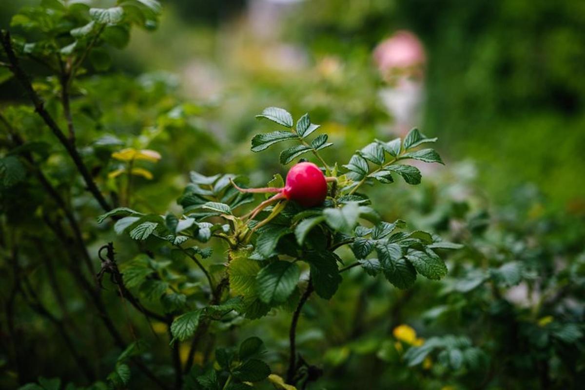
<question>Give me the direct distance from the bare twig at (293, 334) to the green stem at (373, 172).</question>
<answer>Roughly 12.4 centimetres.</answer>
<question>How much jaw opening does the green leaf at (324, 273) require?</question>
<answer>Roughly 1.7 centimetres.</answer>
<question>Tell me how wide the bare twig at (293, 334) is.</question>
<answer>Roughly 0.5 centimetres.</answer>
